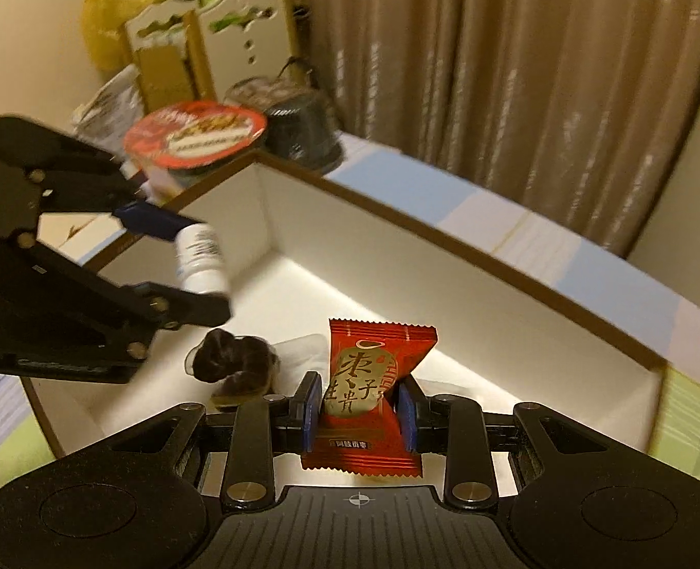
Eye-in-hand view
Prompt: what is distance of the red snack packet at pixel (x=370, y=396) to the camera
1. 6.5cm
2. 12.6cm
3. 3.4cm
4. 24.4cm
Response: 2.

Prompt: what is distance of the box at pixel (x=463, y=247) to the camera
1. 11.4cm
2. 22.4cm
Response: 2.

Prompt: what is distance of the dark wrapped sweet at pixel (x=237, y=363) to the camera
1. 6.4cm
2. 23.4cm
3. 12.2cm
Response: 2.

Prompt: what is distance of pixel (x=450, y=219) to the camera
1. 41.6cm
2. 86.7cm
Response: 1.

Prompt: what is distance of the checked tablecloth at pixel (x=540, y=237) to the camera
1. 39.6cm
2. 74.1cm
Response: 1.

